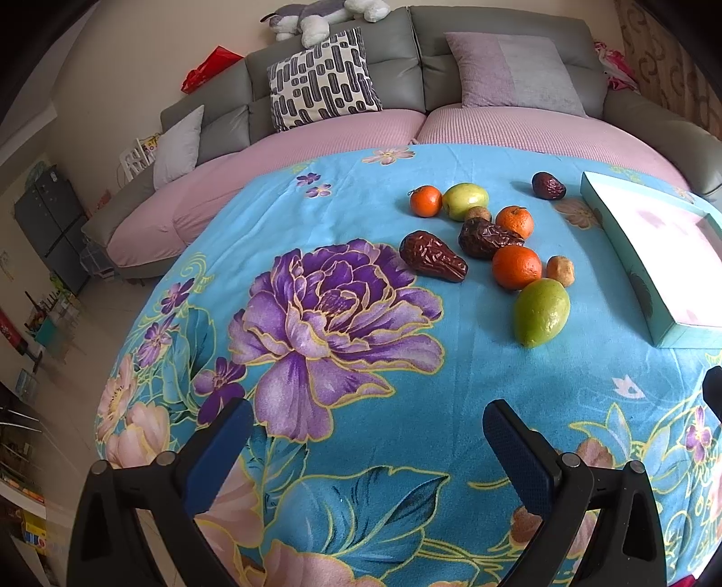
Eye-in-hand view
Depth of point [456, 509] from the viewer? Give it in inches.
Point [456, 509] sits about 4.3 in away.

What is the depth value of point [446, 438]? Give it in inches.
Somewhere near 5.3 in.

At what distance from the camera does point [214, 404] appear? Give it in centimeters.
18.1 cm or so.

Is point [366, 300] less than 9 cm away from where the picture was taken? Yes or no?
no

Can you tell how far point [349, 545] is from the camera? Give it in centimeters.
Somewhere near 10.7 cm.

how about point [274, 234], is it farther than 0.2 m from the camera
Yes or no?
yes

